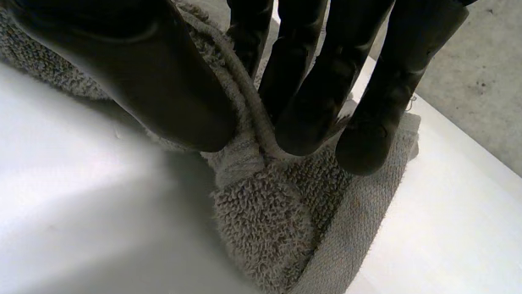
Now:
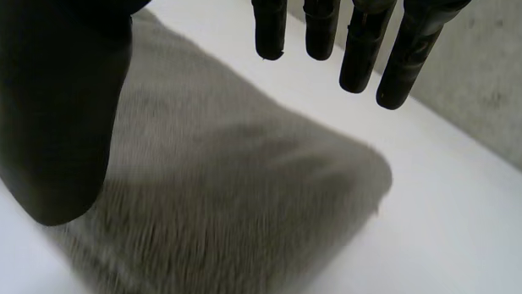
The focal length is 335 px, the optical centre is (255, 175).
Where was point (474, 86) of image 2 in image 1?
[460, 73]
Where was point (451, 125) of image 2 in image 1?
[435, 110]
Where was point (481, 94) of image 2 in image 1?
[466, 81]
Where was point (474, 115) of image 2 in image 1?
[458, 102]
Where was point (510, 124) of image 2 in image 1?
[491, 112]
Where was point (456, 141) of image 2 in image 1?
[439, 125]
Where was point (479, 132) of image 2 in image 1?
[461, 119]
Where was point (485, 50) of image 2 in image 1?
[473, 37]
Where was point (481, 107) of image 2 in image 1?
[466, 93]
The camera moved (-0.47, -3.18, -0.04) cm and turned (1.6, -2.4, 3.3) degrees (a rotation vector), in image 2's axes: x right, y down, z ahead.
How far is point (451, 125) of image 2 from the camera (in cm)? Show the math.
Same point in image 1: (435, 110)
Lens distortion: small
Without the rotation = (435, 110) rotated by (-1.6, 2.4, -3.3) degrees = (449, 107)
Parallax in y = 107 - 125 = -18 px
Pixels from centre = 107 - 175 = -68 px
Depth = (focal length * move down - pixels from centre * move ahead) / parallax = (335 * (-3.18) - (-68) * (-0.04)) / (-18) = (-1065.3 - 2.72) / (-18) = -1068.02 / (-18) = 59.3 cm
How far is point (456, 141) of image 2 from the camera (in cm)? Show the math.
Same point in image 1: (439, 125)
Lens distortion: small
Without the rotation = (439, 125) rotated by (-1.6, 2.4, -3.3) degrees = (454, 122)
Parallax in y = 122 - 141 = -19 px
Pixels from centre = 122 - 175 = -53 px
Depth = (focal length * move down - pixels from centre * move ahead) / parallax = (335 * (-3.18) - (-53) * (-0.04)) / (-19) = (-1065.3 - 2.12) / (-19) = -1067.42 / (-19) = 56.2 cm
